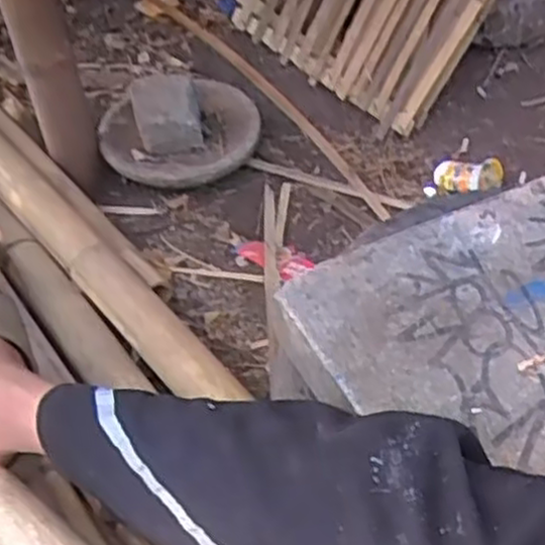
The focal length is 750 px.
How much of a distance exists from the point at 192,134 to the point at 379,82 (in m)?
0.333

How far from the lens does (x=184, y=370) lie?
90.4 centimetres

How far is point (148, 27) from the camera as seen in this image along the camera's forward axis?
154.3cm

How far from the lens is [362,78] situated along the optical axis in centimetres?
132.7

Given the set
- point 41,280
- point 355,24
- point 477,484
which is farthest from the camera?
point 355,24

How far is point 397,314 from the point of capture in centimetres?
64.3

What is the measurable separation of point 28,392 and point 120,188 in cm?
57.2

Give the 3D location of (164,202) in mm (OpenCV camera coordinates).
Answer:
(-162, -104, 1216)

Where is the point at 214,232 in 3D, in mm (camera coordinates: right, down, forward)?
(-84, -57, 1168)

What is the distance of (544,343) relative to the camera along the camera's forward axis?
1.995 ft

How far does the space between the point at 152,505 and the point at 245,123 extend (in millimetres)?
779

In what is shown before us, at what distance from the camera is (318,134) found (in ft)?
4.199

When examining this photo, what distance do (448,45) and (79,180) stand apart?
23.88 inches

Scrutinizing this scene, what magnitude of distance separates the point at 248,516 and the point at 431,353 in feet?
0.652

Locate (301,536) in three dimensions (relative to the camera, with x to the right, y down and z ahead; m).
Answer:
(0.018, 0.175, 0.487)

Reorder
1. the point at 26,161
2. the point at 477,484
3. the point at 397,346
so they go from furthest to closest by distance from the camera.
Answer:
the point at 26,161, the point at 397,346, the point at 477,484

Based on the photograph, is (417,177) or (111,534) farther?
(417,177)

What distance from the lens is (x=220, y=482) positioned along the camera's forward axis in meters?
0.557

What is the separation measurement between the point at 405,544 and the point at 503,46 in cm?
116.0

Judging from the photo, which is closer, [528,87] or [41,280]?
[41,280]

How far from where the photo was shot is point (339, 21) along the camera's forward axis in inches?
52.95

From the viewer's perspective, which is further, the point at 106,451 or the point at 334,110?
the point at 334,110

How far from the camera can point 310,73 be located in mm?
1417
